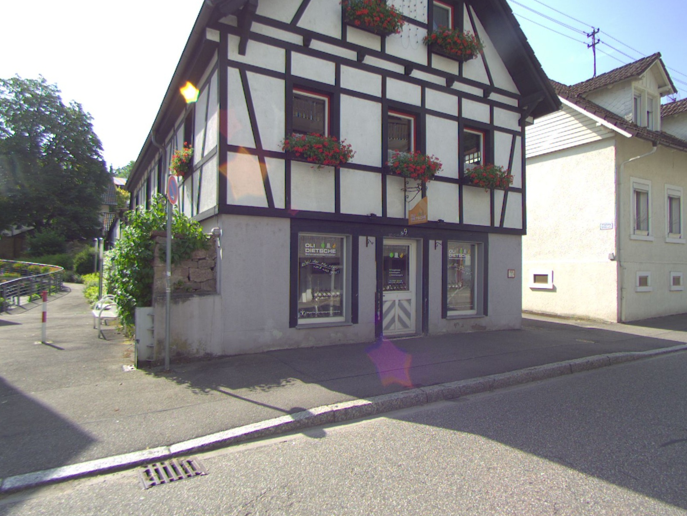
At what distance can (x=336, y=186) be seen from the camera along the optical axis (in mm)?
8134

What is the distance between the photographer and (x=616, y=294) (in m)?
12.6

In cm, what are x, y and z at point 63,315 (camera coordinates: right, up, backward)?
(-885, -173, -1328)

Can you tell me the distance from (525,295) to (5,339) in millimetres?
14722

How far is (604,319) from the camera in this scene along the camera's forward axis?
1246 cm

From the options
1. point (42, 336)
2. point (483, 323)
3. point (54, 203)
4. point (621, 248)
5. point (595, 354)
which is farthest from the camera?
point (54, 203)

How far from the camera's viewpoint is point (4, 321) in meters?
11.4

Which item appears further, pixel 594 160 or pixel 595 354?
pixel 594 160

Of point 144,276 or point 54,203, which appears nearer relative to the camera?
point 144,276

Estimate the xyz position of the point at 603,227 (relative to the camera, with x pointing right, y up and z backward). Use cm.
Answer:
(771, 88, -1284)

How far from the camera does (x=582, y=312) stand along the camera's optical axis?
1330cm

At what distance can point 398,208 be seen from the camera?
8936 millimetres

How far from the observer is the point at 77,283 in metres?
23.8

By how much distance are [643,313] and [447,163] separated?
8.70m

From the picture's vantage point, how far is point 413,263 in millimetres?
9418

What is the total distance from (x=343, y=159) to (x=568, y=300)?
31.6 feet

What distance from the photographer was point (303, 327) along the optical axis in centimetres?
783

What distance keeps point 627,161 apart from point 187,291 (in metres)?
13.2

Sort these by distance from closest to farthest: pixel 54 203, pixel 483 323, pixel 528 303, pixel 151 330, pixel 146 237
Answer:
pixel 151 330 < pixel 146 237 < pixel 483 323 < pixel 528 303 < pixel 54 203

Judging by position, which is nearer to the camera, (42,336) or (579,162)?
(42,336)

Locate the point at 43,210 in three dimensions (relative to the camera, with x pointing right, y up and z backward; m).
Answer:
(-24.65, 3.74, -34.54)

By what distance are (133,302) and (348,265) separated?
385 centimetres

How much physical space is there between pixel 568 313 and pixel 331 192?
9.62 metres
